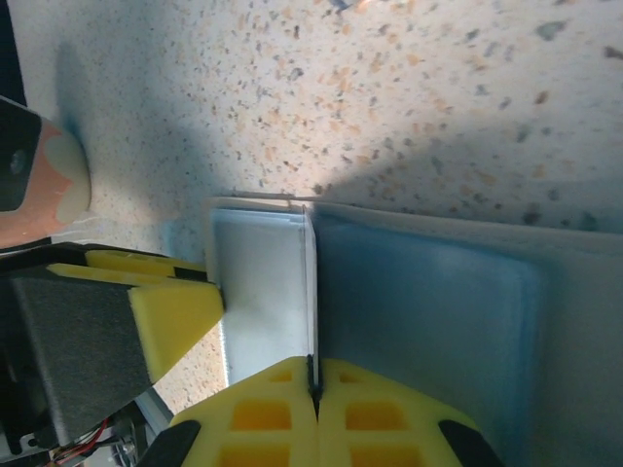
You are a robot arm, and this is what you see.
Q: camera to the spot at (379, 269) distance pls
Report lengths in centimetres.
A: approximately 10.6 centimetres
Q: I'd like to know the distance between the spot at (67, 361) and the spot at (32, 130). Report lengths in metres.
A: approximately 0.101 metres
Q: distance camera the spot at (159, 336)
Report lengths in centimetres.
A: approximately 13.4 centimetres
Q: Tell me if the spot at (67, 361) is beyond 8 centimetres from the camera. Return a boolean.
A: true
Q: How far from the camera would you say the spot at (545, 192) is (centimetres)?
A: approximately 7.4 centimetres
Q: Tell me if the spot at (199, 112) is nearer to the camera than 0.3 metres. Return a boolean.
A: true
